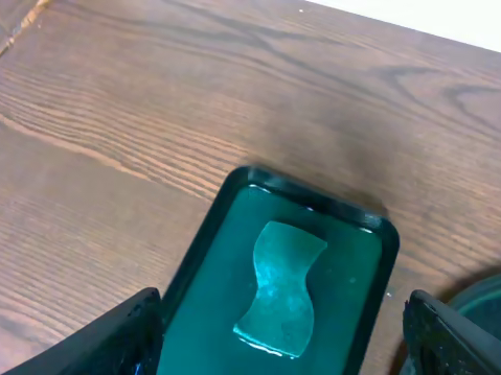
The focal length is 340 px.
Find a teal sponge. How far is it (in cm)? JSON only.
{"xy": [281, 281], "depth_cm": 32.7}
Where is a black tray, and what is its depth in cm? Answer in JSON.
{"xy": [353, 273], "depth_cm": 35.6}
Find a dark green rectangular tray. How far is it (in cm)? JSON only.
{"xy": [376, 231], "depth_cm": 36.5}
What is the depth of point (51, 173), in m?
0.406
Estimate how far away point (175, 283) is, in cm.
32.7
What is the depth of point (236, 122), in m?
0.433
